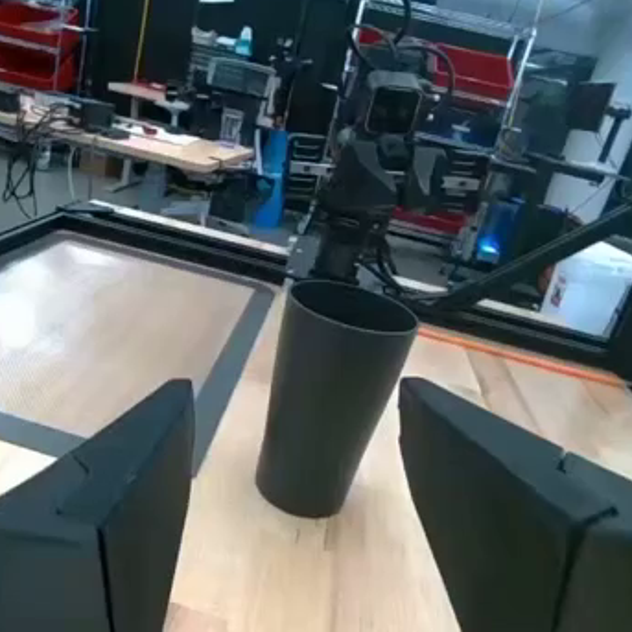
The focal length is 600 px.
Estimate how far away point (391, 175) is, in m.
0.49
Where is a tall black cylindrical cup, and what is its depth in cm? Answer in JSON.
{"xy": [349, 328], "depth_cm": 30.5}
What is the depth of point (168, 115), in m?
3.51
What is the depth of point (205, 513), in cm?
34.9
